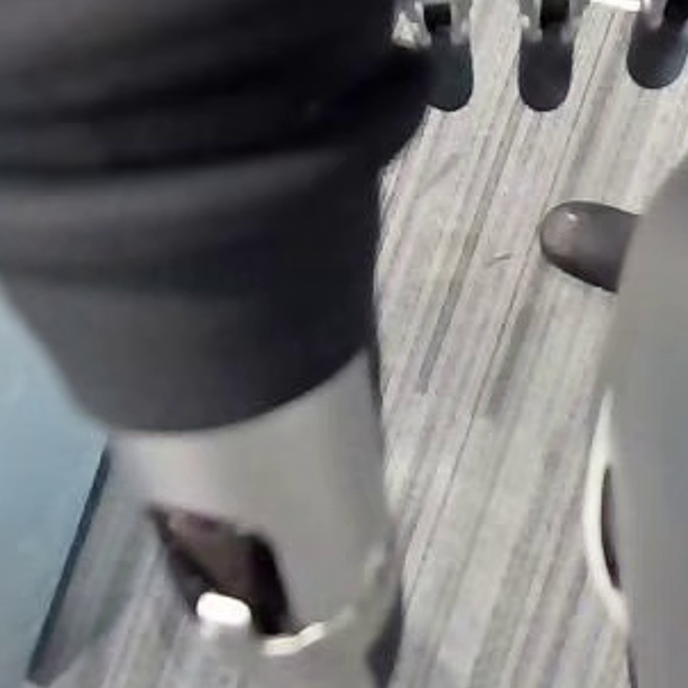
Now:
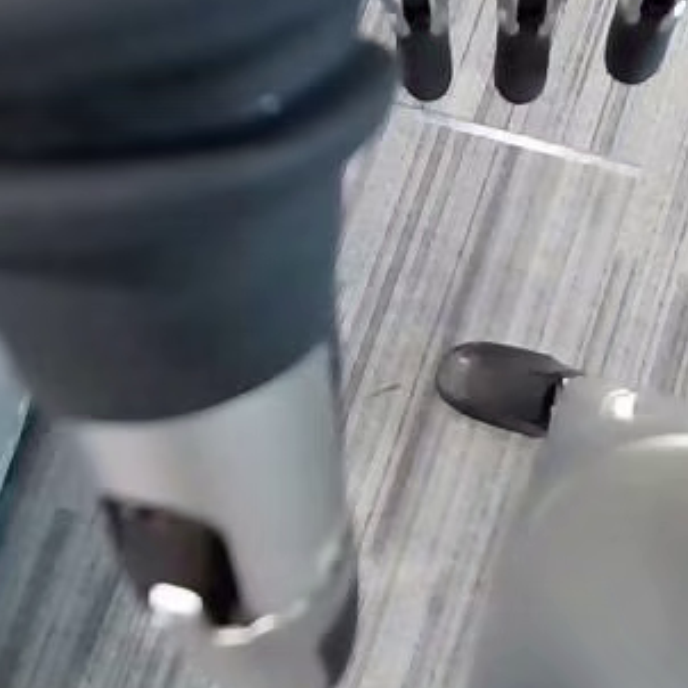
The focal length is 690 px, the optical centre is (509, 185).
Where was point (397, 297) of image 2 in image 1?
[509, 169]
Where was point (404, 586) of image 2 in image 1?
[520, 444]
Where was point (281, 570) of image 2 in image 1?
moved
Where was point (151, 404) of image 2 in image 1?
on the gripper
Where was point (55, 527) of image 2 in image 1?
hidden
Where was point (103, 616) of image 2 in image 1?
hidden
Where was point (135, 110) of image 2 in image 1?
on the gripper
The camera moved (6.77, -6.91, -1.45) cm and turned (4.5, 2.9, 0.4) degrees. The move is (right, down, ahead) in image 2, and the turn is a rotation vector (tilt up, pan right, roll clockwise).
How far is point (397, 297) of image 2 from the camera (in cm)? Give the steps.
In image 1: (509, 169)
Lens distortion: small
With the camera's turn undone = (509, 169) rotated by (-4.5, -2.9, -0.4) degrees = (474, 223)
Shift in x = 474 - 397 = 77 px
Pixels from centre = 474 - 509 = -35 px
Depth = (focal length × move right - pixels from centre × move ahead) / shift = (690 × 6.77 - (-35) × (-1.45)) / 77 = (4671.3 - 50.75) / 77 = 4620.55 / 77 = 60.0 cm
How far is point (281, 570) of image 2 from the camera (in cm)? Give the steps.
In image 1: it moved, so can't triangulate
Depth by eye ≈ 6.3 cm
